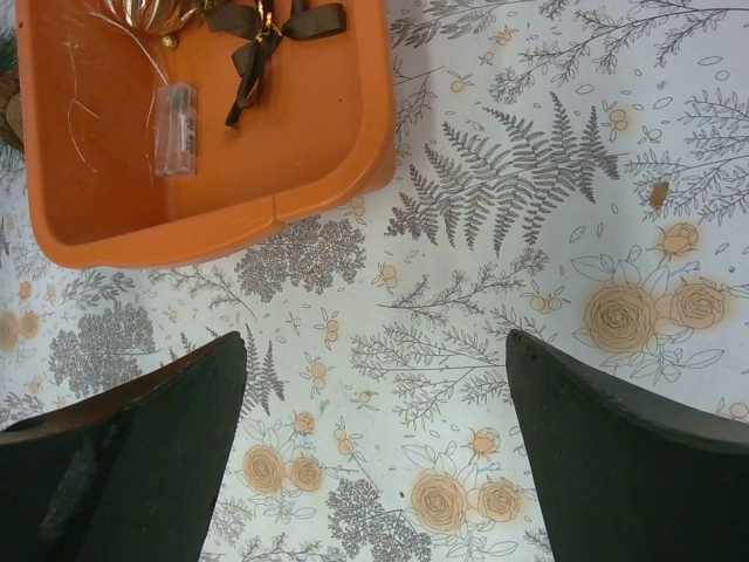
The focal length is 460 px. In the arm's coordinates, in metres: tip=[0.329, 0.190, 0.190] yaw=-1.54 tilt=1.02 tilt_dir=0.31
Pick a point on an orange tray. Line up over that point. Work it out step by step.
Orange tray: at (310, 149)
Where the gripper would land: (484, 335)
Gap right in the picture ≈ -0.127 m
Gap up in the picture ≈ 0.144 m
Picture right, in the arm's axes = (cos(yaw), sin(yaw)) = (cos(-1.54), sin(-1.54)) = (0.031, -1.000)
Picture up, in the arm's axes = (-sin(yaw), cos(yaw)) = (1.000, 0.031)
Move = gap right × picture right + gap up × picture up = -0.127 × (0.031, -1.000) + 0.144 × (1.000, 0.031) = (0.140, 0.131) m
Goal = tip + move = (0.329, 0.190) + (0.140, 0.131) = (0.469, 0.321) m
Distance to move = √(0.140² + 0.131²) = 0.192 m
Lined up before moving (within 0.02 m)? 0.192 ≥ 0.02, so no
